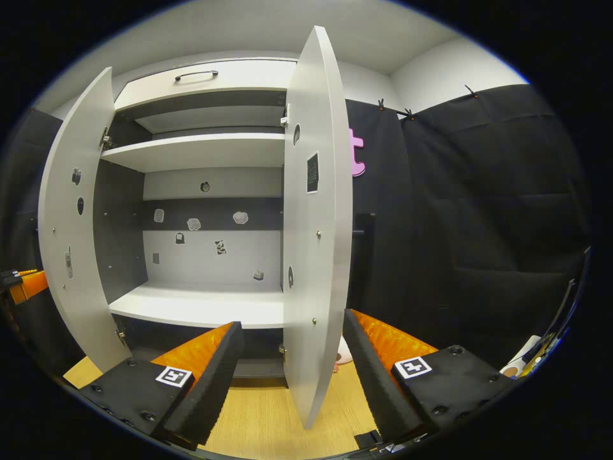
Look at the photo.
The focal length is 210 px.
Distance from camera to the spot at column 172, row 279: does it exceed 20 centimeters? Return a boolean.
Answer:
true
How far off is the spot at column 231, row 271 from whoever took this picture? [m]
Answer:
about 0.372 meters
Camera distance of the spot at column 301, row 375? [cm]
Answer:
about 13.7 centimeters
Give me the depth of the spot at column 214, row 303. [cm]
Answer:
about 27.5 centimeters
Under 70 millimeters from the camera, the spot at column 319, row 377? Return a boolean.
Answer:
false
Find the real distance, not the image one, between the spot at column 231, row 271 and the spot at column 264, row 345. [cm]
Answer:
about 17.3 centimeters
